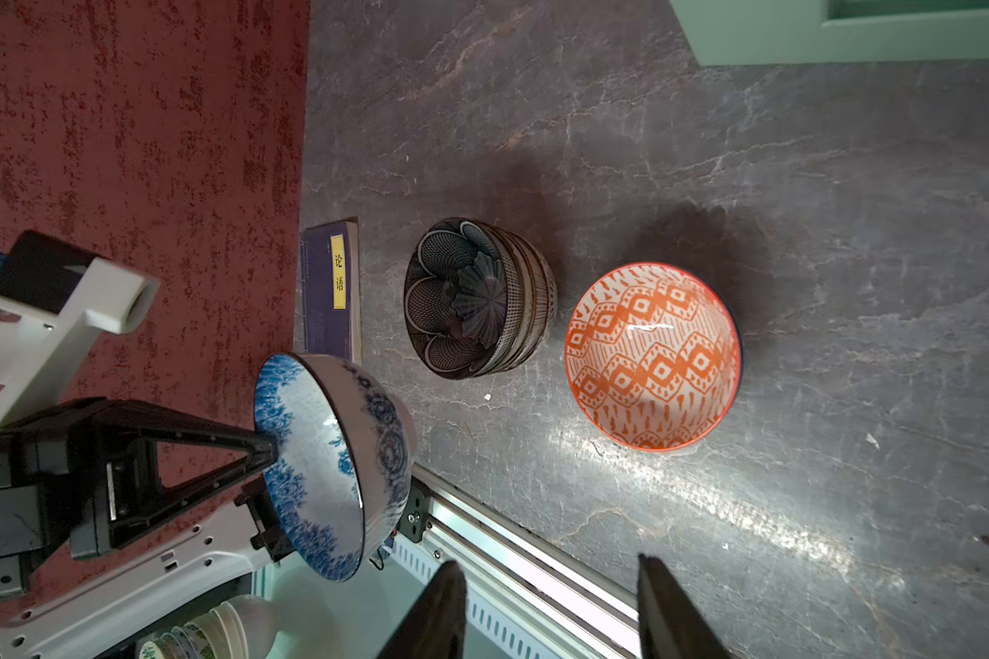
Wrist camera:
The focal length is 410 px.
Would you say the orange geometric bowl at (x=653, y=356) is less than 11 cm from the gripper's fingertips? Answer yes or no.
no
